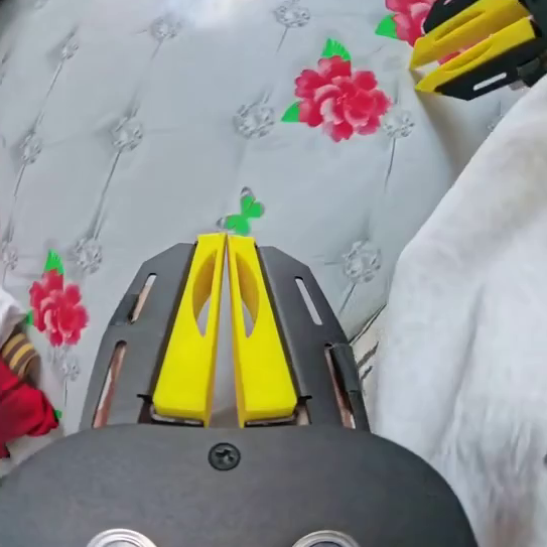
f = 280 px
Input: please estimate depth for pixel (26, 301)
A: 104.7 cm
B: 25.0 cm
C: 51.2 cm
Output: B
Input: please estimate depth for pixel (244, 104)
A: 22.5 cm
B: 31.7 cm
Output: A
Input: please estimate depth for pixel (365, 334)
A: 50.7 cm
B: 25.8 cm
C: 13.2 cm
Output: B
Input: please estimate depth for pixel (303, 128)
A: 80.2 cm
B: 22.9 cm
C: 12.2 cm
D: 42.9 cm
Output: B
Input: please estimate depth for pixel (285, 56)
A: 10.3 cm
B: 21.8 cm
Output: B
Input: please estimate depth for pixel (26, 165)
A: 22.3 cm
B: 15.2 cm
Output: A
Input: Based on this photo, what's the distance between pixel (285, 56) and pixel (365, 334)?
A: 87.1 cm
B: 27.0 cm
C: 15.1 cm
D: 48.5 cm
Output: B
